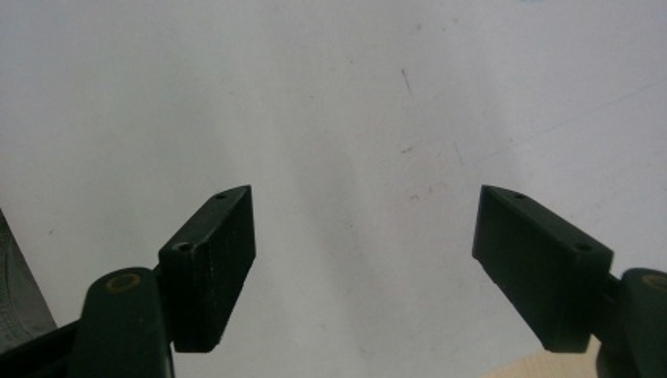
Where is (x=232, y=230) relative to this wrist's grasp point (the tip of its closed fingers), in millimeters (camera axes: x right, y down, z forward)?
(-34, 4, -27)

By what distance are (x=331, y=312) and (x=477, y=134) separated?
0.437 ft

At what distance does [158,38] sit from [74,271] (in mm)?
138

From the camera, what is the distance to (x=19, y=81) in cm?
18.5

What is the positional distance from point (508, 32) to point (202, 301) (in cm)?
21.3

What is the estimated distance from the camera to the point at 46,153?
18.7cm

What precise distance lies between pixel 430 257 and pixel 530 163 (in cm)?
8.1

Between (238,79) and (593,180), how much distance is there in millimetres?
216

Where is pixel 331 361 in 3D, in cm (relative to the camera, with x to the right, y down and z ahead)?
(-0.1, 10.1, 19.8)

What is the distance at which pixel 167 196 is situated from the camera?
19.1 cm

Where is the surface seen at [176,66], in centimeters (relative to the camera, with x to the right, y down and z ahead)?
(-8.6, -6.7, 18.9)

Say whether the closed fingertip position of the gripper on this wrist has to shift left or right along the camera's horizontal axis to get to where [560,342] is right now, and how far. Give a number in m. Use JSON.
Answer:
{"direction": "right", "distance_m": 0.039}

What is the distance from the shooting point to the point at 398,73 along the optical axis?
194 millimetres

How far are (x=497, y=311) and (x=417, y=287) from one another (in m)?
0.051

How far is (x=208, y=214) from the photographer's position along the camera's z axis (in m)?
0.082

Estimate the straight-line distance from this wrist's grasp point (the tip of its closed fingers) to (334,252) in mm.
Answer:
90

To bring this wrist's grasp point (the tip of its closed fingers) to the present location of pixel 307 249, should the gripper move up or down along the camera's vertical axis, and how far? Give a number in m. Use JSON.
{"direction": "down", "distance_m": 0.028}

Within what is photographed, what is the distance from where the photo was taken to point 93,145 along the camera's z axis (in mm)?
188

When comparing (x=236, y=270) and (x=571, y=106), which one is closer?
(x=236, y=270)

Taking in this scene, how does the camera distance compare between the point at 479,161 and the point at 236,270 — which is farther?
the point at 479,161

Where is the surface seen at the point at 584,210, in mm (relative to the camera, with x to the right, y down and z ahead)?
(150, 13, 203)

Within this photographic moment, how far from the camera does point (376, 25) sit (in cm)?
19.3

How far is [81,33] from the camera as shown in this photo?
0.186 metres

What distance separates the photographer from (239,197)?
9.3 centimetres
